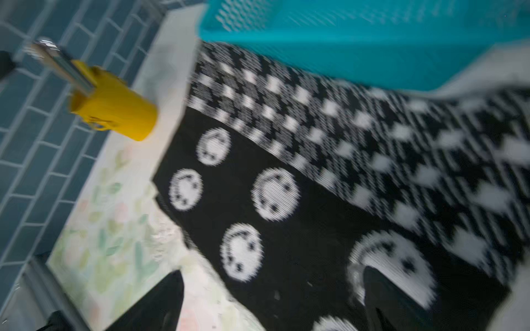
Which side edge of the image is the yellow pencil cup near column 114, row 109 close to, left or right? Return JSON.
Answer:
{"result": "left"}
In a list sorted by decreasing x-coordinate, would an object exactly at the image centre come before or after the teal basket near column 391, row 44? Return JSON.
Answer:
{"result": "after"}
